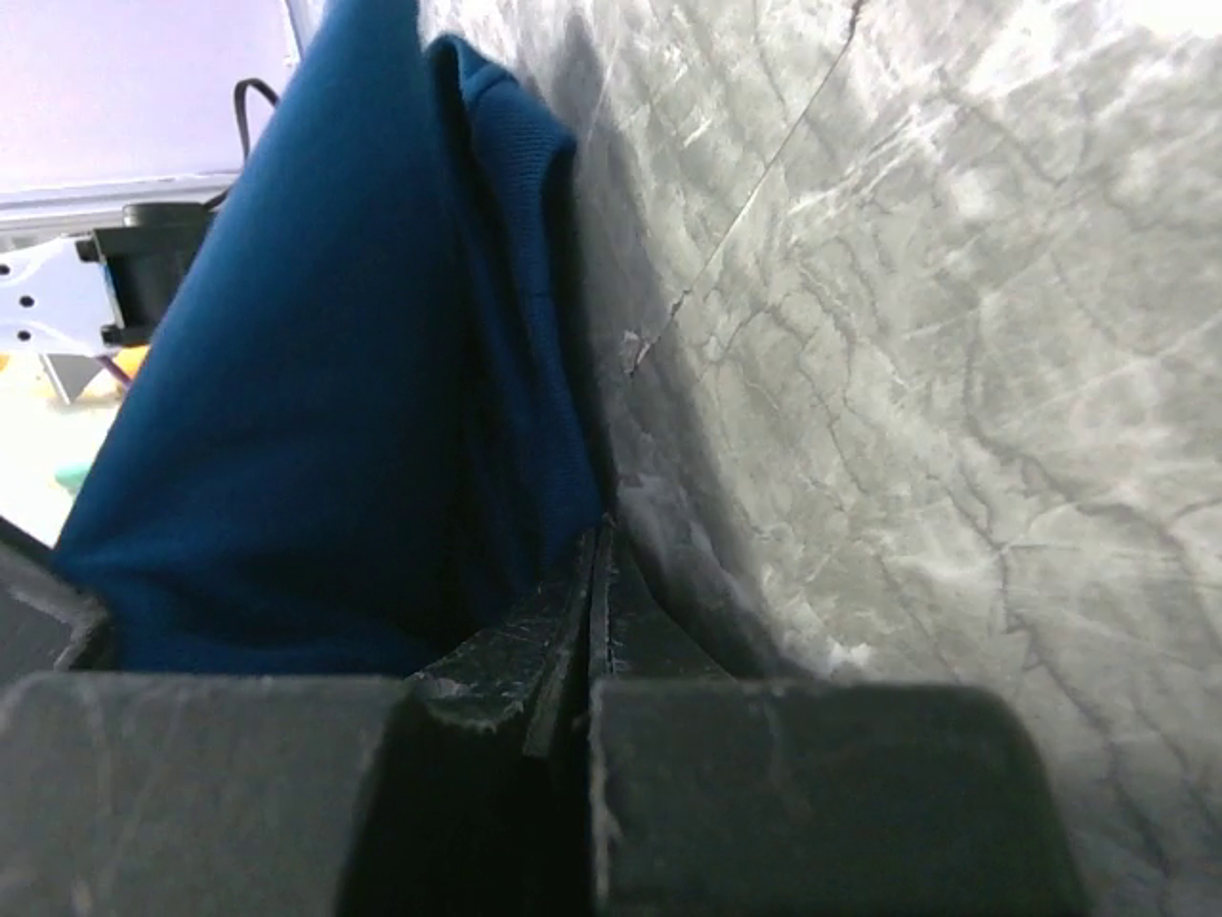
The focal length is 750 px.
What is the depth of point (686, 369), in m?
0.110
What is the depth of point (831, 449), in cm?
8.2
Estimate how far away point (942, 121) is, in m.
0.060
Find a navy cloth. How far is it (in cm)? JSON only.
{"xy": [340, 469], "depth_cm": 11.9}
